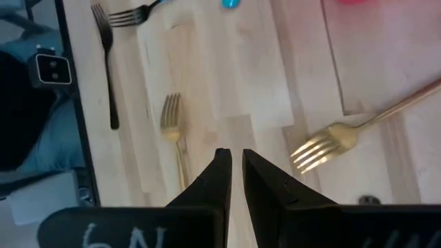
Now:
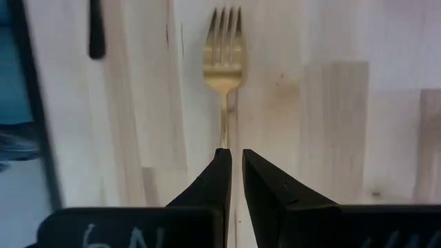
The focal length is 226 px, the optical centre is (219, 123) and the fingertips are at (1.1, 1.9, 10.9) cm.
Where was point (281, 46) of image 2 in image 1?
[203, 110]
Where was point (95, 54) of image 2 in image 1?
[114, 127]
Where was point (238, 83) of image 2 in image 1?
[179, 135]
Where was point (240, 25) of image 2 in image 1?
[178, 102]
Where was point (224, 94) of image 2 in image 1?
[175, 143]
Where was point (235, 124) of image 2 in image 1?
[186, 160]
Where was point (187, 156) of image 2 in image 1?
[166, 185]
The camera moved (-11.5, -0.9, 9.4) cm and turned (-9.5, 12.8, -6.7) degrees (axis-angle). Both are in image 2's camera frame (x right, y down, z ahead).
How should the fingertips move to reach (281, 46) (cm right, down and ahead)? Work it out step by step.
Same point in image 1: (203, 110)
Lens distortion: small
Without the rotation = (203, 110) rotated by (9.5, -12.8, 6.7) degrees = (154, 65)
Shift in x = 154 − 281 = -127 px
Pixels from centre = 154 − 219 = -65 px
Depth = (focal length × move right − pixels from centre × move ahead) / shift = (226 × (-11.5) − (-65) × 9.4) / (-127) = (-2599 − (-611)) / (-127) = -1988 / (-127) = 15.7 cm
Right of the camera = (x − centre x) × depth / focal length = (281 − 219) × 15.7 / 226 = 4.3 cm
Down from the camera = (y − centre y) × depth / focal length = (46 − 123) × 15.7 / 226 = -5.3 cm
From the fingertips = (right, down, depth) − fingertips = (4.3, -5.3, 15.7) − (1.1, 1.9, 10.9) = (3.2, -7.2, 4.8) cm
Between the fingers? no
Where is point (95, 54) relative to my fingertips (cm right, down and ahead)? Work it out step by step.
Same point in image 1: (114, 127)
Lens distortion: small
Without the rotation = (114, 127) rotated by (9.5, -12.8, 6.7) degrees = (44, 69)
Shift in x = 44 − 95 = -51 px
Pixels from centre = 44 − 219 = -175 px
Depth = (focal length × move right − pixels from centre × move ahead) / shift = (226 × (-11.5) − (-175) × 9.4) / (-51) = (-2599 − (-1645)) / (-51) = -954 / (-51) = 18.7 cm
Right of the camera = (x − centre x) × depth / focal length = (95 − 219) × 18.7 / 226 = -10.3 cm
Down from the camera = (y − centre y) × depth / focal length = (54 − 123) × 18.7 / 226 = -5.7 cm
From the fingertips = (right, down, depth) − fingertips = (-10.3, -5.7, 18.7) − (1.1, 1.9, 10.9) = (-11.4, -7.6, 7.8) cm
Between the fingers? no
